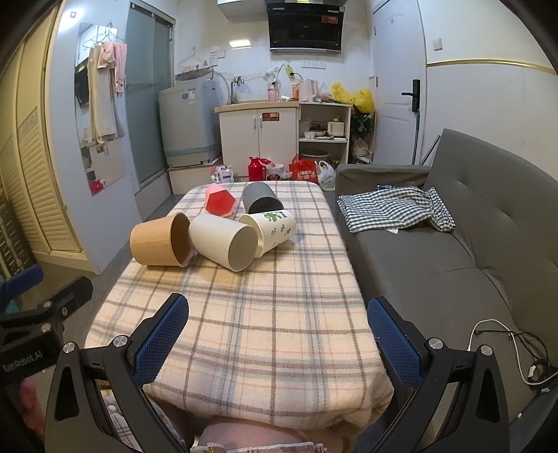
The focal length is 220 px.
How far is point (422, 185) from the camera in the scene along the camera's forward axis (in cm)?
98.1

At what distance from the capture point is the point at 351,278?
301 millimetres

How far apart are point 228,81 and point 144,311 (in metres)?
2.314

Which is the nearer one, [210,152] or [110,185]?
[110,185]

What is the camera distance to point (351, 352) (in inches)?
8.00

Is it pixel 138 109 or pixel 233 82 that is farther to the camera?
pixel 233 82

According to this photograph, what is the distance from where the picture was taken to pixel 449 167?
29.82 inches

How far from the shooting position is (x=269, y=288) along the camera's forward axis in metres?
0.295

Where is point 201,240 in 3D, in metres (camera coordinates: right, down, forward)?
(-0.117, 0.010, 0.310)

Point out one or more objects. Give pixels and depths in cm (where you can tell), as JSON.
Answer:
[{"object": "checked cloth", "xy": [394, 207], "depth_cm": 83.3}, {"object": "grey sofa", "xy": [488, 216]}]

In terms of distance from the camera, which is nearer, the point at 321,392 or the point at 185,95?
the point at 321,392

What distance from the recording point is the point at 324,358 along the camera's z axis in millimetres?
200

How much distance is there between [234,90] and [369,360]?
7.889 feet

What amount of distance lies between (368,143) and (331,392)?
2257 mm

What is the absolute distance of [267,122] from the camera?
5.621 feet

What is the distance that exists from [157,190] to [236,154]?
818mm

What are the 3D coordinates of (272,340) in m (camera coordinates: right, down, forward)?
(-0.007, 0.121, 0.223)

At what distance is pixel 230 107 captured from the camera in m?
1.631
